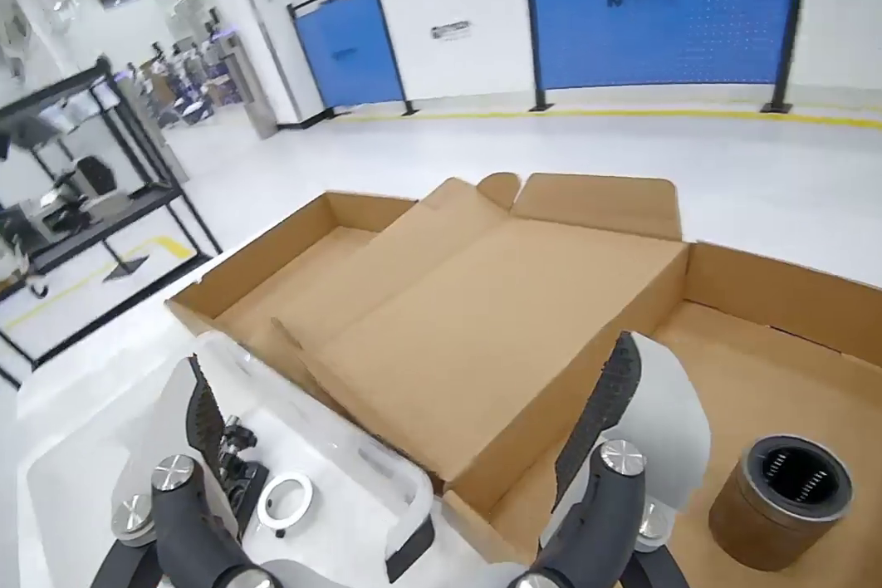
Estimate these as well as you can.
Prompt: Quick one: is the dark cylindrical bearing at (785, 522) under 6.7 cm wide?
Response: yes

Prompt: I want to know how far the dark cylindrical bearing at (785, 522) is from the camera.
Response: The dark cylindrical bearing at (785, 522) sits about 184 mm away.

